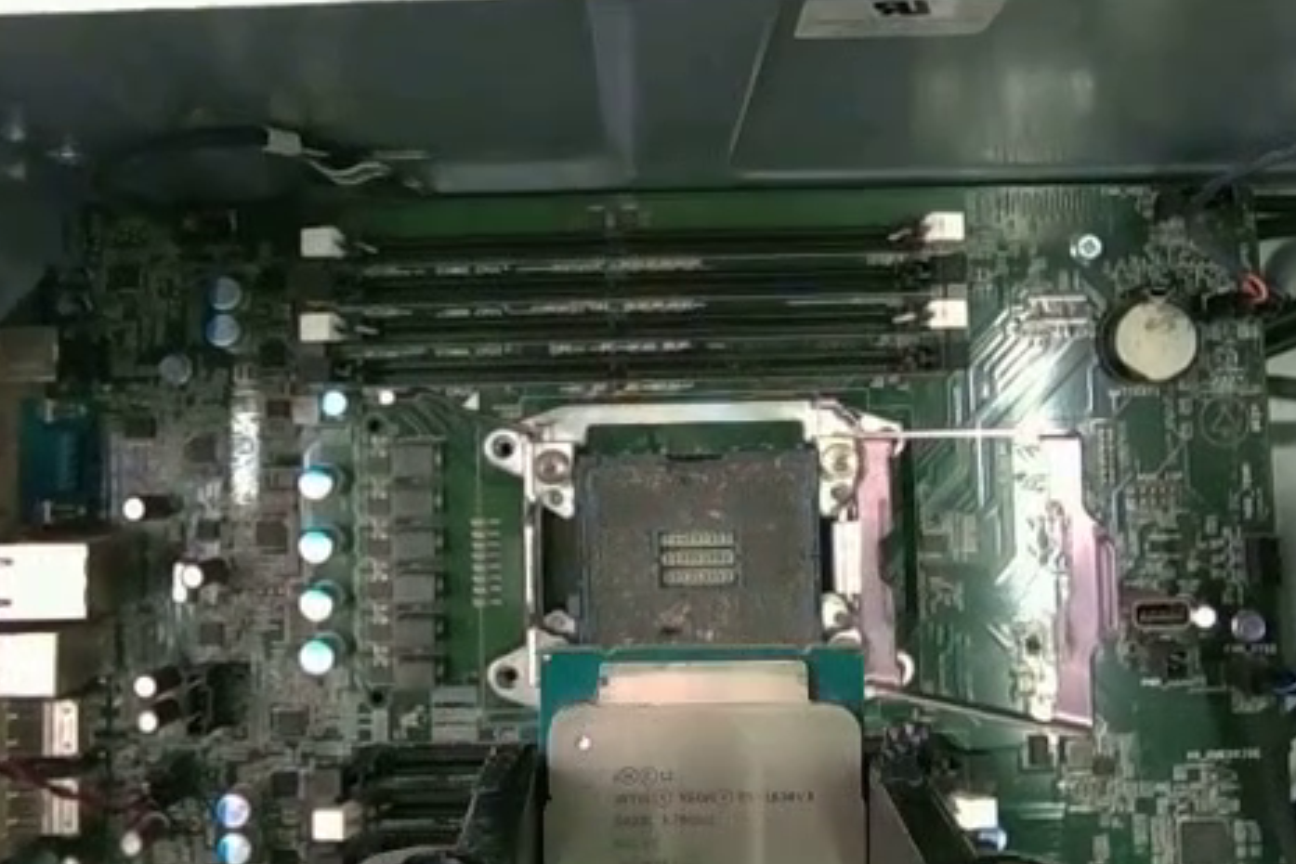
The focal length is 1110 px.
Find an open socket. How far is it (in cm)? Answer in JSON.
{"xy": [695, 556], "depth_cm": 27.1}
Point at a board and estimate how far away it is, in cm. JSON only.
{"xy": [1088, 369], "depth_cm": 27.5}
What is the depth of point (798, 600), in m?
0.269
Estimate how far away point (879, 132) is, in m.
0.236
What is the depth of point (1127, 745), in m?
0.269
